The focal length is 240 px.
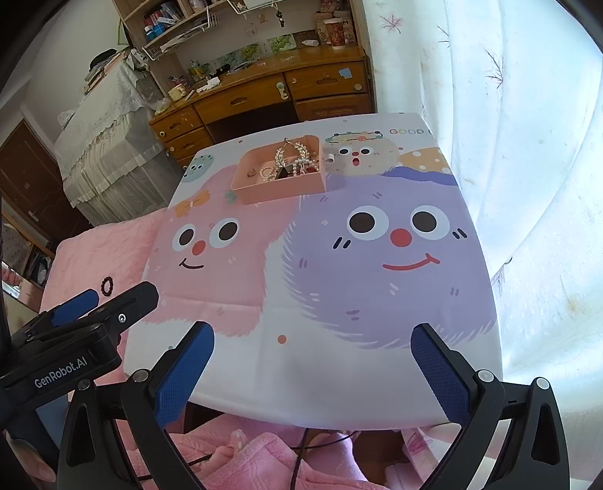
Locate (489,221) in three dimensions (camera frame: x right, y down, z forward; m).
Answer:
(0.269, -0.039, 0.261)

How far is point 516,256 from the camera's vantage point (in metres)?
0.189

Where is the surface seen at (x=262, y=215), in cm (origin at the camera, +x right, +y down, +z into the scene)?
(-7.4, -5.6, 43.9)

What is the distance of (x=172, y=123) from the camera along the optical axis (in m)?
1.055

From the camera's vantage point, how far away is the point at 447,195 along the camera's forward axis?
1.162ft

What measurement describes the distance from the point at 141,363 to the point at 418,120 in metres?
0.830

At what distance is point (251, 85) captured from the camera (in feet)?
2.894

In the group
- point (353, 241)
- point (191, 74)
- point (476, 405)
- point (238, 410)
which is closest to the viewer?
point (476, 405)

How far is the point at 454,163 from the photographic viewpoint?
0.354 meters

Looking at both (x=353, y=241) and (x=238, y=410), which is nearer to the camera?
(x=238, y=410)

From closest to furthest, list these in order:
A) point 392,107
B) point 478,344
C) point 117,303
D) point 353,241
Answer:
point 117,303 < point 478,344 < point 353,241 < point 392,107

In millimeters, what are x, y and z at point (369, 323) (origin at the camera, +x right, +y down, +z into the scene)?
(88, 102, 287)

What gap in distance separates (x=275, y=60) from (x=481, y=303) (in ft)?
4.258

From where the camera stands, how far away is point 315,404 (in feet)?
0.819

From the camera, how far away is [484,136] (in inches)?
8.81

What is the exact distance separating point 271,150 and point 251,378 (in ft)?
1.464

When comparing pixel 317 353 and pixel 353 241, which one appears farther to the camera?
pixel 353 241

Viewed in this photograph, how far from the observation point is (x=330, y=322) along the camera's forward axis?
0.302 metres

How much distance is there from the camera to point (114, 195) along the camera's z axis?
139.8cm

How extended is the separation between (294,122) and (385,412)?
1239 mm

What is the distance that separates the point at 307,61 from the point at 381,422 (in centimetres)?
116.3

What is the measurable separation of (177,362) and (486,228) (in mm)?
386

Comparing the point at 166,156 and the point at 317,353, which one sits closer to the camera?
the point at 317,353
